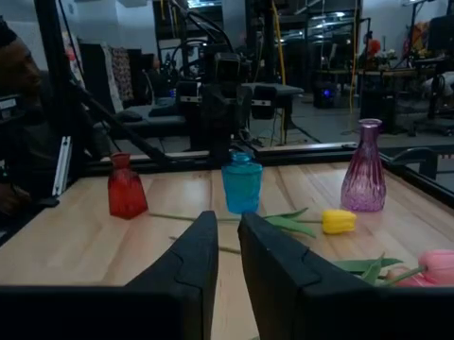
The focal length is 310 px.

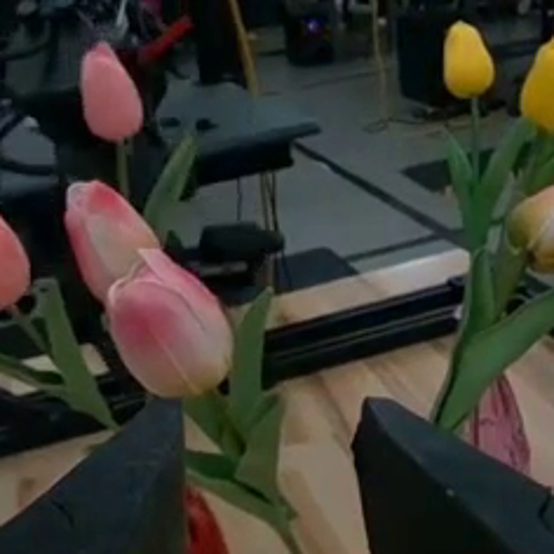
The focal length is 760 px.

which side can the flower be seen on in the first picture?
right
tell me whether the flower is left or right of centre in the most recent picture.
left
